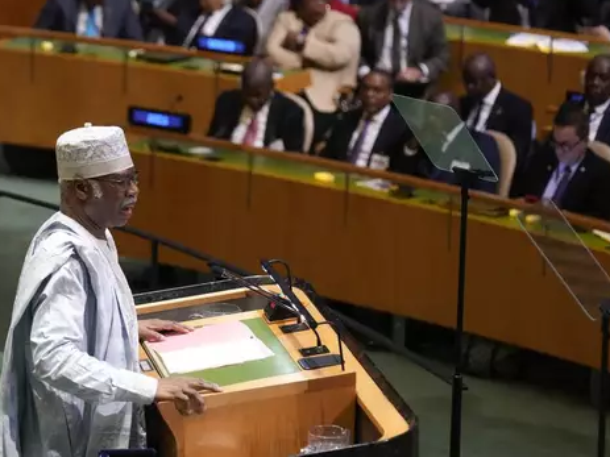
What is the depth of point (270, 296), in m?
7.883
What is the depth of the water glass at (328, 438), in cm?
713.3
